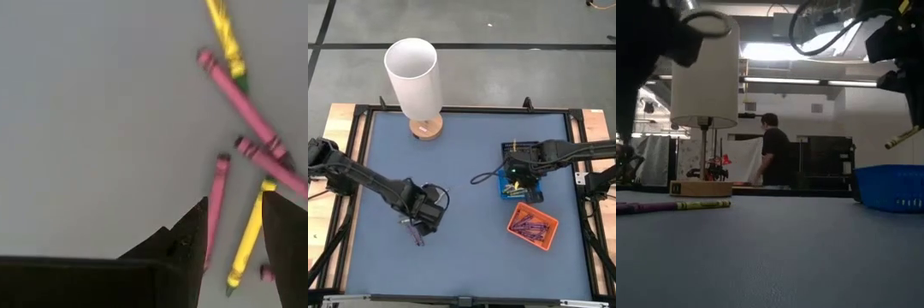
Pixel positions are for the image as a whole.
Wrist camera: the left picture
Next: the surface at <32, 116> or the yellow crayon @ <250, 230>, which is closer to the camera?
yellow crayon @ <250, 230>
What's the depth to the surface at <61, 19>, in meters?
0.193
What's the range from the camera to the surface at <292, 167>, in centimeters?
16.1
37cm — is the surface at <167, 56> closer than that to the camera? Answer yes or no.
Yes.
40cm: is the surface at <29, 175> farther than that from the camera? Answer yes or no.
No.
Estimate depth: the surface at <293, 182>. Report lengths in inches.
6.2
